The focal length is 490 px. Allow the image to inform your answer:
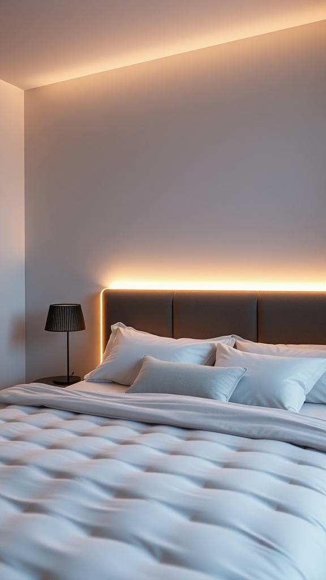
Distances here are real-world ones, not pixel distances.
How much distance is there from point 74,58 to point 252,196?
1.61 m

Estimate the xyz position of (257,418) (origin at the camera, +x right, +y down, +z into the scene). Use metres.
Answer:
(0.39, 0.53, 2.05)

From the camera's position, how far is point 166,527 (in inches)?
51.4

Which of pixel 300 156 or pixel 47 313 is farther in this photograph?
pixel 47 313

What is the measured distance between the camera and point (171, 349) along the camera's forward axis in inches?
116

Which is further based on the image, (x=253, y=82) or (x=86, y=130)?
(x=86, y=130)

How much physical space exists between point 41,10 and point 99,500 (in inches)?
104

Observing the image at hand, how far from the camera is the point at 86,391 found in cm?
257

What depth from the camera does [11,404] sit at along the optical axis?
252 cm

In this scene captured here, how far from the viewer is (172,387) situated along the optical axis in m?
2.51

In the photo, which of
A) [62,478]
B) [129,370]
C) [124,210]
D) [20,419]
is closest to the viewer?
[62,478]

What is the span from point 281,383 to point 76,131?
2.57 metres

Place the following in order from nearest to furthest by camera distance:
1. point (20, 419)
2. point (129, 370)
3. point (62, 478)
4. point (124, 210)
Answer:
point (62, 478), point (20, 419), point (129, 370), point (124, 210)

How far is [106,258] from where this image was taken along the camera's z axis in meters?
3.75

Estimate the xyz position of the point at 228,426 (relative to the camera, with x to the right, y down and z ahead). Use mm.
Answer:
(272, 563, 2025)

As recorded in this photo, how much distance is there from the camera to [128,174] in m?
3.64

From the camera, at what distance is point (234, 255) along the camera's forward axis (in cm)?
326

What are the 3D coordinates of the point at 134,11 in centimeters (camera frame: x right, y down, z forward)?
(-16, -159, 281)

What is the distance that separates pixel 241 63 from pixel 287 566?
9.71 ft

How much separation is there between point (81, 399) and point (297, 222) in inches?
66.9

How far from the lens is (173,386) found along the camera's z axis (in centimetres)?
251

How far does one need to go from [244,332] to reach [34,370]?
1.93 meters

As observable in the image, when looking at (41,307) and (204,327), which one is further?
(41,307)
